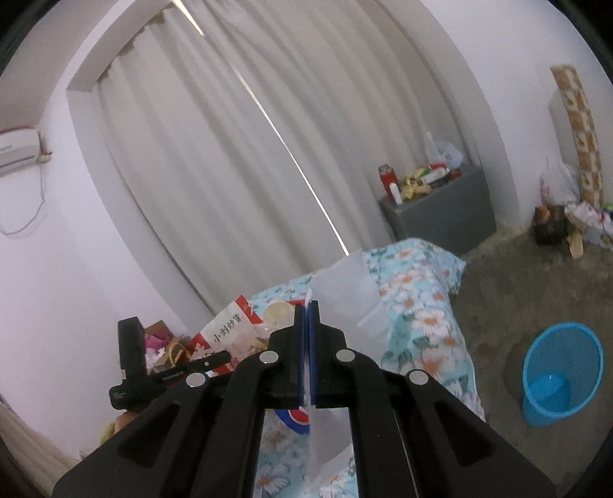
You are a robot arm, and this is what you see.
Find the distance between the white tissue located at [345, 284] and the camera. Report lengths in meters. Roughly 0.167 meters from the viewpoint.
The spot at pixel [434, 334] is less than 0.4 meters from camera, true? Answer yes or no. yes
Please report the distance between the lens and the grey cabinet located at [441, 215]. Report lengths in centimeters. The depth is 97.5 centimeters.
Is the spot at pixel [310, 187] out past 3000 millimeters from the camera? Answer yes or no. no
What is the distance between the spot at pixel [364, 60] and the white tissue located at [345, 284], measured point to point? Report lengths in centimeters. Roughly 141.5 centimeters in a straight line.
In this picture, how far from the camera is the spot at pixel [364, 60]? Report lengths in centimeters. The camera is 97.5 centimeters from the spot at pixel [364, 60].
